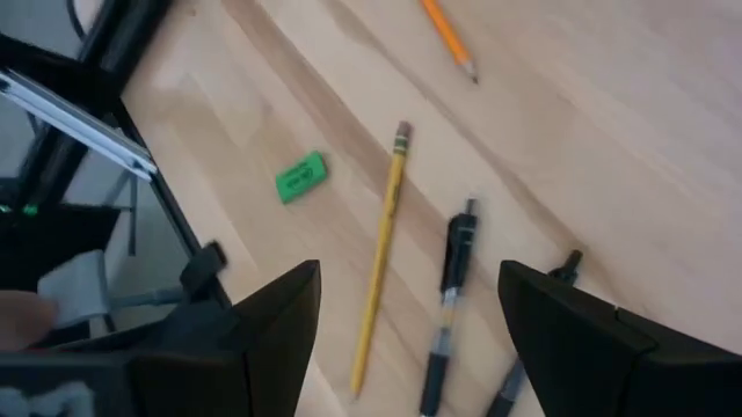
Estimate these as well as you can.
Treating the picture as a map oriented with south at the top, which is further south: the yellow pencil located at <406, 129> or the orange pencil located at <462, 57>?

the orange pencil

If the camera photo were rotated 360 degrees, which side of the green eraser would the orange pencil located at <462, 57> appear on: left or right?

right

Swiping the green eraser toward the gripper: right or left, from the camera's view?

right

Turn the image a quarter turn anticlockwise: which of the orange pencil located at <462, 57> or the green eraser is then nearer the left-hand edge?

the orange pencil

